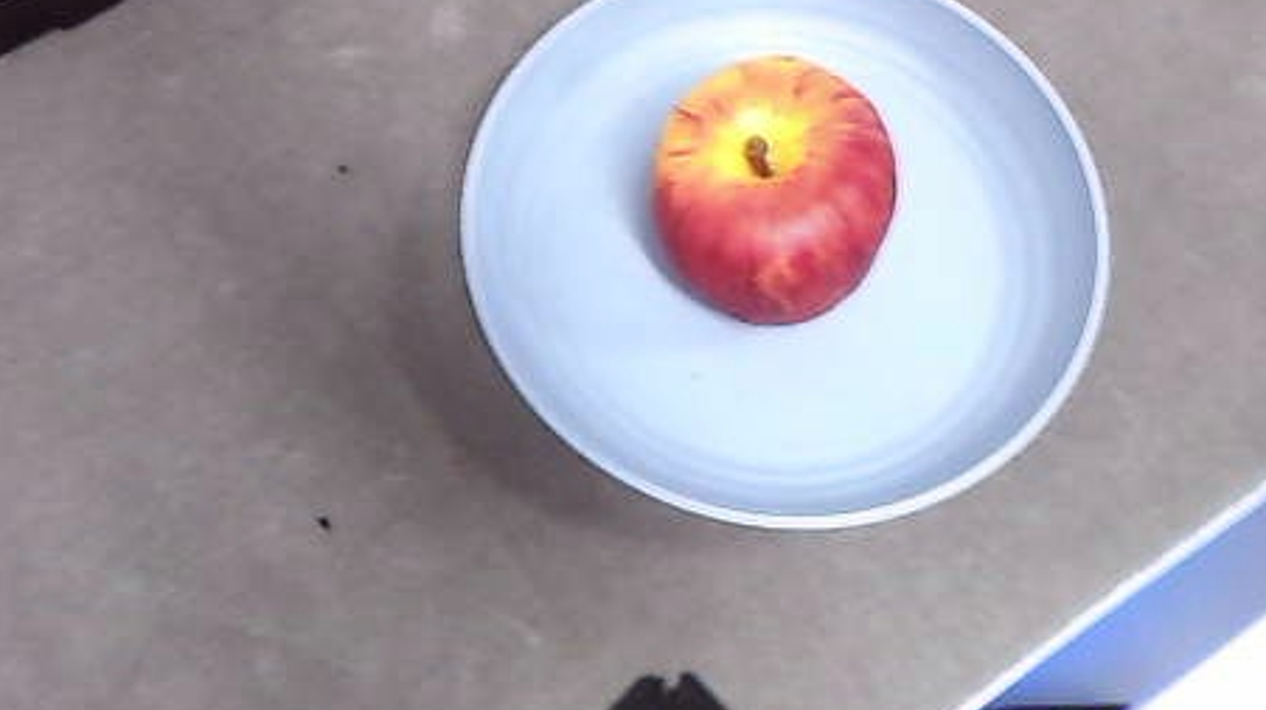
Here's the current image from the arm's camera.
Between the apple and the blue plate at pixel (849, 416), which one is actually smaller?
The apple
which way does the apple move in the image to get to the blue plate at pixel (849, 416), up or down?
Down
